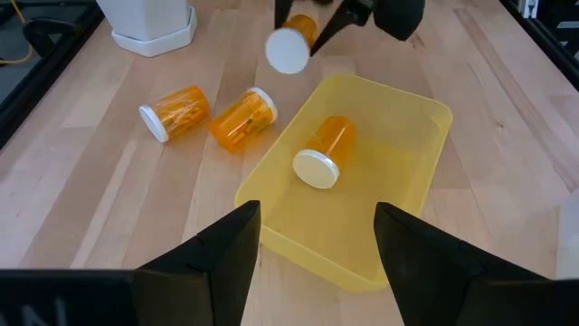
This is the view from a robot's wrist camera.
[request] How wide does the white cap at (317, 168) measure? I need it in m.
[reply] About 0.05 meters
